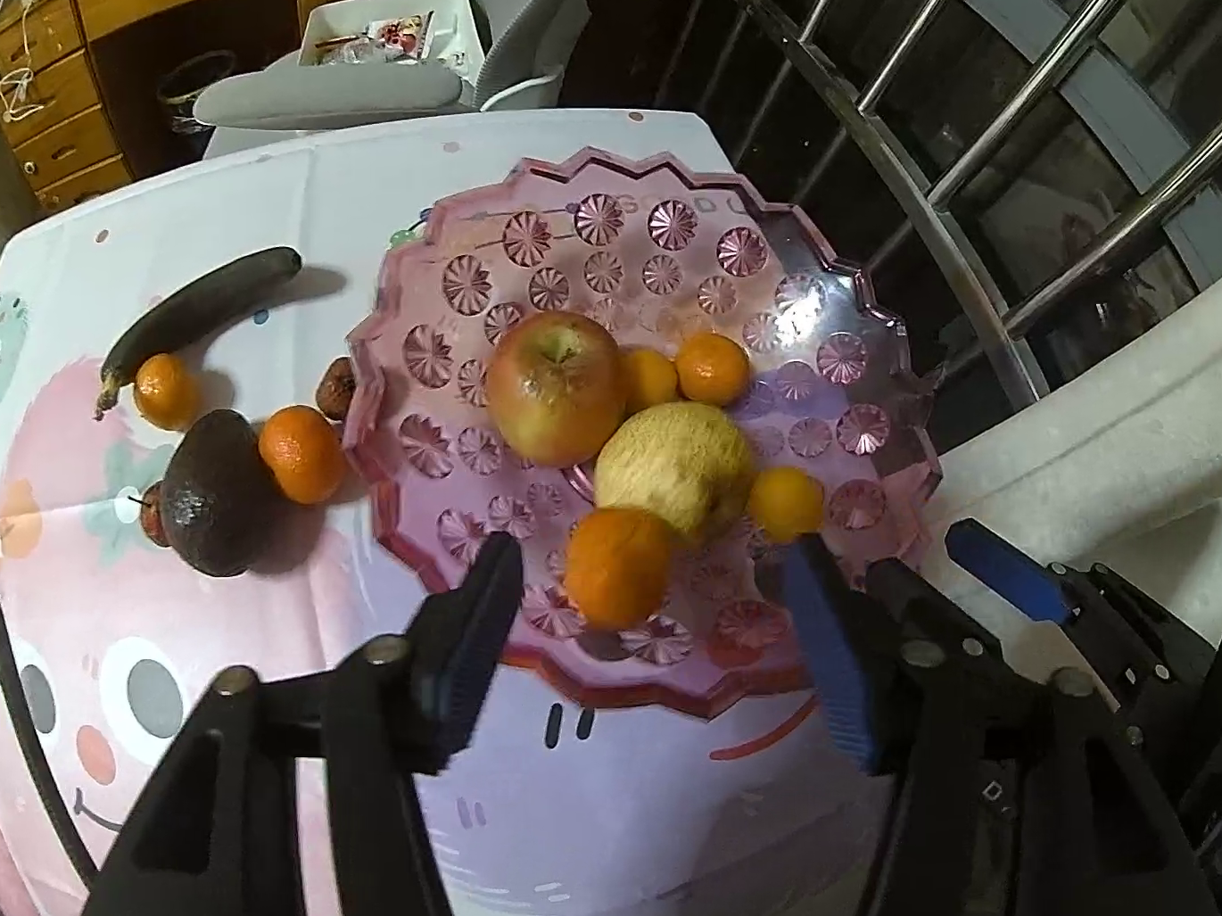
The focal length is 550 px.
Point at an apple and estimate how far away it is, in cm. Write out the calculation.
Position in the image: (553, 375)
Endpoints: (556, 311), (556, 466)
Size in pixels = 466 − 311 = 155 px
Physical size ≈ 6.8 cm
Distance from the camera = focal length × physical size / size in pixels = 550 × 6.8 / 155 = 24.1 cm
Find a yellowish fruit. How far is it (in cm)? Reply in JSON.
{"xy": [682, 463], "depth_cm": 21.8}
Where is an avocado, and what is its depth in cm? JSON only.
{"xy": [221, 503], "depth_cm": 17.6}
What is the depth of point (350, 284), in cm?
28.4
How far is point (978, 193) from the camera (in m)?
0.346
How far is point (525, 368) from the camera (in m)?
0.223
